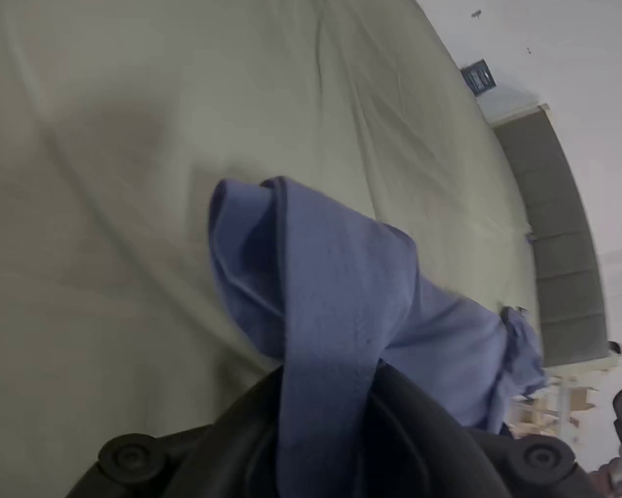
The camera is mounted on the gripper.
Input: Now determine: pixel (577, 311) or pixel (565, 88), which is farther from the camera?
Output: pixel (565, 88)
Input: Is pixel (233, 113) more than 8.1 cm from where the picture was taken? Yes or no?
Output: yes
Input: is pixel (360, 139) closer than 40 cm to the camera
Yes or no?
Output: yes
